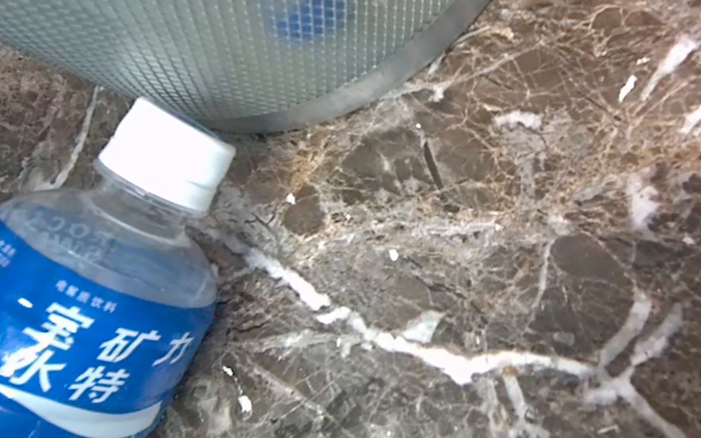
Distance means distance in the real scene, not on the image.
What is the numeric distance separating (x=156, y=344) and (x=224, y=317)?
38 millimetres

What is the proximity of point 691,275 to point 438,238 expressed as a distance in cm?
7.8

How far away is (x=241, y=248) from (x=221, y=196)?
2.2cm

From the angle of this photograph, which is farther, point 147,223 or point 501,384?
point 147,223

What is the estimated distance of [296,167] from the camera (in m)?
0.220

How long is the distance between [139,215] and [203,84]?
4.0cm

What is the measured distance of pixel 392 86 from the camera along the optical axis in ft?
0.670

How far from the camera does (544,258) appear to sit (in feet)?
0.543

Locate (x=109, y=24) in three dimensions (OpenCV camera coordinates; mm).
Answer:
(-57, -46, 163)

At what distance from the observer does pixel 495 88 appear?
0.186m

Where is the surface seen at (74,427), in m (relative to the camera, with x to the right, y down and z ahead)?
(-0.069, 0.051, 0.181)

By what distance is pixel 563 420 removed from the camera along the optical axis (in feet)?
0.503

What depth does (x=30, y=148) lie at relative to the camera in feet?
0.973

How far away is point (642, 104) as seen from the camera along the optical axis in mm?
159

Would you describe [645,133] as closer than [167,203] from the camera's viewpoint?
Yes

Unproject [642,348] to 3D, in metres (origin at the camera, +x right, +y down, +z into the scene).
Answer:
(0.079, 0.034, 0.146)

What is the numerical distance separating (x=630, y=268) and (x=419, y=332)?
67mm

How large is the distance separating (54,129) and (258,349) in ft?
0.481

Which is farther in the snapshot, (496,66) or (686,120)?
(496,66)

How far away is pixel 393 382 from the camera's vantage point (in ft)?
0.600

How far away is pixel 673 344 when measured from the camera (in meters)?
0.141

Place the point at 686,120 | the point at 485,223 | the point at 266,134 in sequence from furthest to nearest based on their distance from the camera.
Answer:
the point at 266,134 > the point at 485,223 > the point at 686,120

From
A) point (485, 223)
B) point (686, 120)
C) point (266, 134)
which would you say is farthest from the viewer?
point (266, 134)
